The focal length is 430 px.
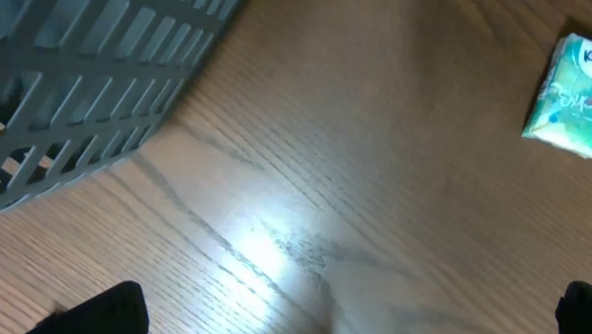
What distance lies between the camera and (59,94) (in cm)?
18.1

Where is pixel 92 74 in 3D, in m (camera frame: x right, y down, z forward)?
(-0.085, -0.039, 0.191)

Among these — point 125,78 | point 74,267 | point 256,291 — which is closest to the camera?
point 125,78

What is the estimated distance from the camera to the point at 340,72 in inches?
12.57

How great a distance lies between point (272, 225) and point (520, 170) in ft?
0.64

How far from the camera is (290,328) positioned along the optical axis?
0.35m

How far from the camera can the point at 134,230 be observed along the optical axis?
36.7 centimetres

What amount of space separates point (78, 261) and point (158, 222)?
79 mm

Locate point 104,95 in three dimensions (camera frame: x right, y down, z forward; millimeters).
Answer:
(-90, -34, 214)

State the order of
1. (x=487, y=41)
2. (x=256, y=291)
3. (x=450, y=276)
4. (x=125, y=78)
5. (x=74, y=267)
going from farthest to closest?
(x=74, y=267) → (x=256, y=291) → (x=450, y=276) → (x=487, y=41) → (x=125, y=78)

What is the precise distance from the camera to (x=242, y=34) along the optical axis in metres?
0.33

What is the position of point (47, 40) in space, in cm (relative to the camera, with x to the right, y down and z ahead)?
(-8.2, -4.2, 15.1)

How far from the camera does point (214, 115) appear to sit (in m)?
0.34

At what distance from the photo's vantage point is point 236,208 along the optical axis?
0.35 metres

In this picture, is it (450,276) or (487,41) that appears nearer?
(487,41)

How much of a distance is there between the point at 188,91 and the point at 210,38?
64 mm

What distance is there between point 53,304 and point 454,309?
1.099 ft

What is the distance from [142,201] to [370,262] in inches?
7.49

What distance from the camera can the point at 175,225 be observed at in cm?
36.0

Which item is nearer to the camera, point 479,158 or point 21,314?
point 479,158

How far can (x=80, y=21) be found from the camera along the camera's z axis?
0.16 m

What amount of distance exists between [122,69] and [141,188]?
0.17m

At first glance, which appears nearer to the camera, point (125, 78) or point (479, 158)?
point (125, 78)
